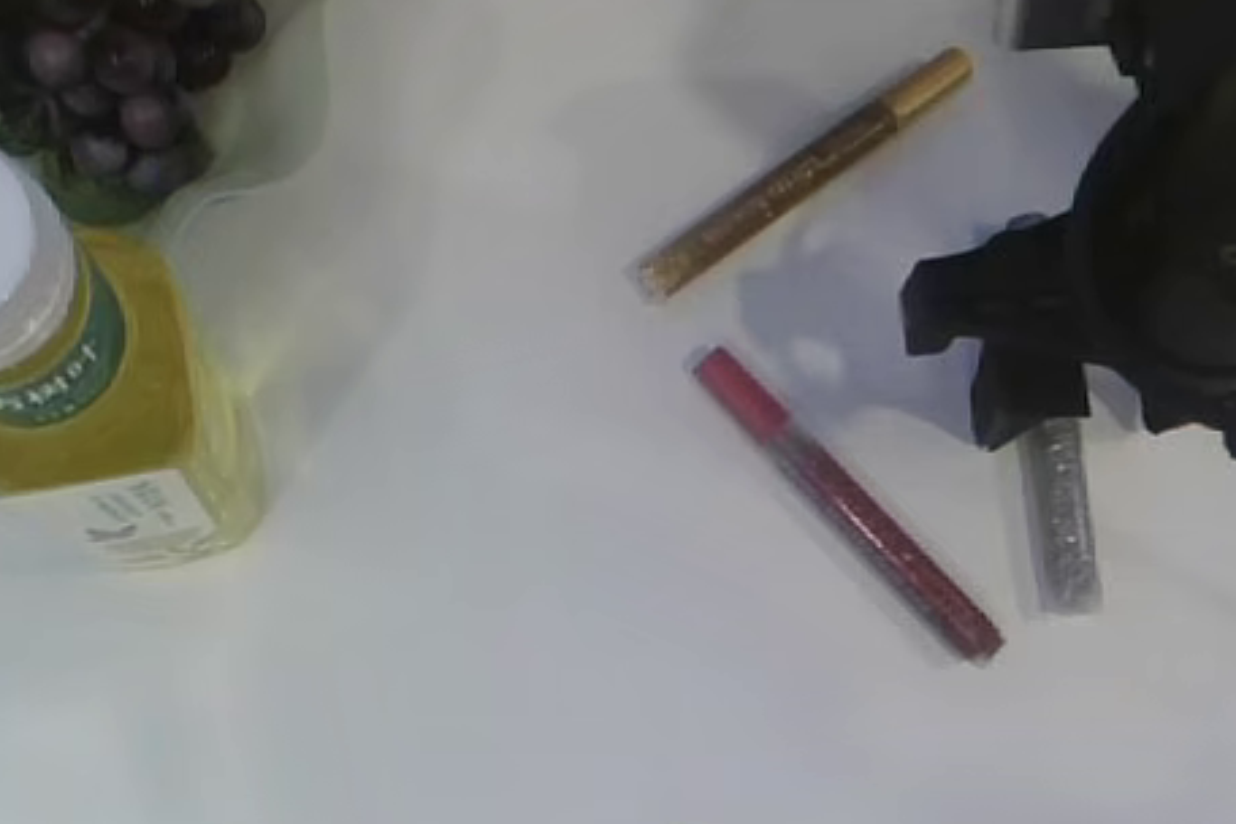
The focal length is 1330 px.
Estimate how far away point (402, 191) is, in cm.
45.1
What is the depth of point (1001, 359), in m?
0.393
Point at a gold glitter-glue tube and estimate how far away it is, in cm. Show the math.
Pixel: (833, 153)
Edges: (644, 287), (968, 60)
Size in the image = sqrt((968 - 644)^2 + (287 - 60)^2) = 396 px
True size: about 13.0 cm
Depth = focal length * true size / size in the image = 1330 * 13.0 / 396 = 43.7 cm
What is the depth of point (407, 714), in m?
0.428
